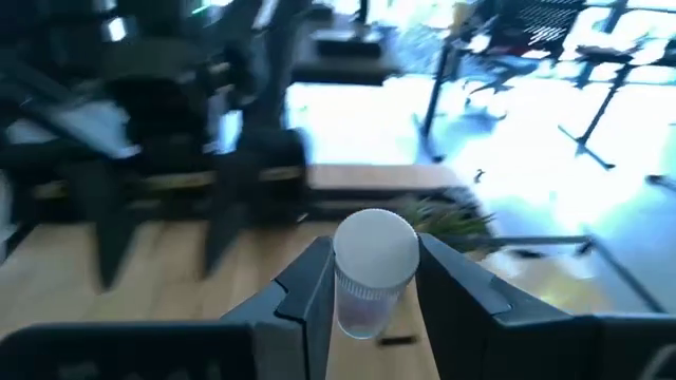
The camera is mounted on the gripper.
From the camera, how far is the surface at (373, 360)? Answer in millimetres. 410
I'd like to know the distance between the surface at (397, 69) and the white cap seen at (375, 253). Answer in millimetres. 836
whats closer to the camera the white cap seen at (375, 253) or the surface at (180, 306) white cap seen at (375, 253)
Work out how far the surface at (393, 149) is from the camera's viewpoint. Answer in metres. 2.463
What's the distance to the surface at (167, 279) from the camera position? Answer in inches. 18.7
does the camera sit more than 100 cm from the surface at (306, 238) nope
